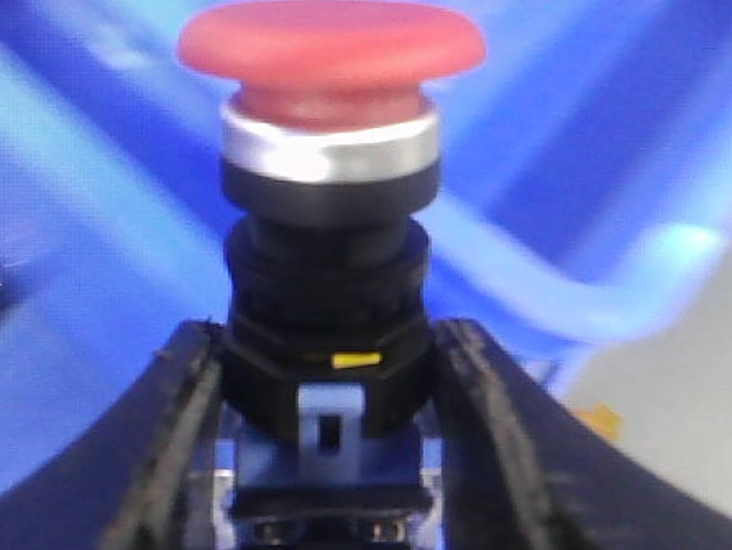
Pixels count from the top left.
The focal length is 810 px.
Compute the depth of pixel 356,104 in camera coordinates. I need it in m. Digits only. 0.095
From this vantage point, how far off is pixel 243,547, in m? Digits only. 0.112
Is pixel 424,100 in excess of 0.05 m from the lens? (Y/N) Y
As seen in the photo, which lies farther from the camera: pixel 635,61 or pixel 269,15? pixel 635,61
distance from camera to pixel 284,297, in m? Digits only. 0.105
